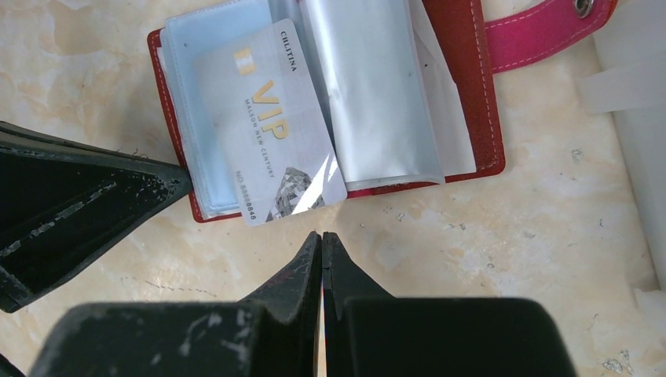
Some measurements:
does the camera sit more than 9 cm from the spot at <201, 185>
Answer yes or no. Yes.
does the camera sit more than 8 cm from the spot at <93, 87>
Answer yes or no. Yes.
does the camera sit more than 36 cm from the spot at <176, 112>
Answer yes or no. No.
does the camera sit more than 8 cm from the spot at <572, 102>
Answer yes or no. Yes.
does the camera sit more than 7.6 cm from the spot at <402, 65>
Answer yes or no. Yes.
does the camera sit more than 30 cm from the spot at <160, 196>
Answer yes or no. No.
